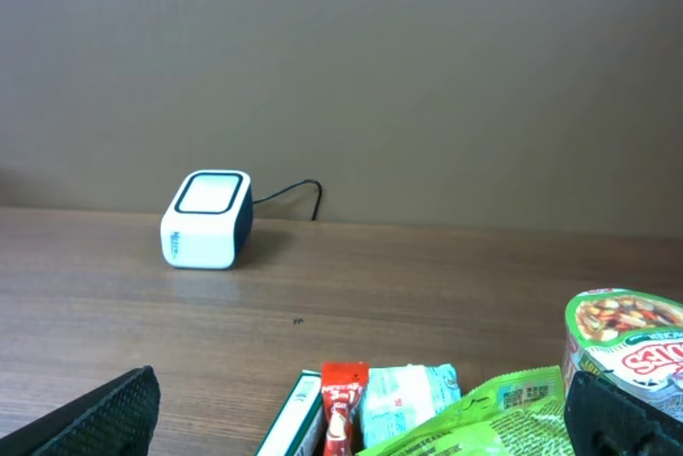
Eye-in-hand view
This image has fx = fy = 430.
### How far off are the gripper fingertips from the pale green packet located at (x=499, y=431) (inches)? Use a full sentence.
Measured from the fingertips, the pale green packet located at (x=499, y=431) is 6.8 in away.

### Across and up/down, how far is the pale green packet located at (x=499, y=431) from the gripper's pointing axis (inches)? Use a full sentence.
To line the gripper up with the pale green packet located at (x=499, y=431) in its own frame, it should move 2.9 in to the right and 4.9 in down.

